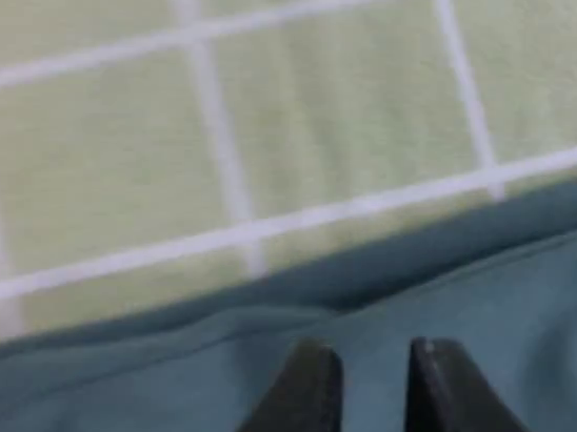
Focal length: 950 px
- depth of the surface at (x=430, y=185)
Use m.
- Depth: 0.169 meters.
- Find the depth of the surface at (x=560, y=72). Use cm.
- The camera is 16.8 centimeters from the surface at (x=560, y=72).
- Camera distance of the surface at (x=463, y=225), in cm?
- 16.3 centimeters.
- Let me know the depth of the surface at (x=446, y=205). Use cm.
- Somewhere near 16.8 centimeters.
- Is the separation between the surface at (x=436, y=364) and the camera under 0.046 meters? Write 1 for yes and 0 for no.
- 0
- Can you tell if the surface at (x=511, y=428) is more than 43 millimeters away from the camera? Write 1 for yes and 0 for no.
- 1
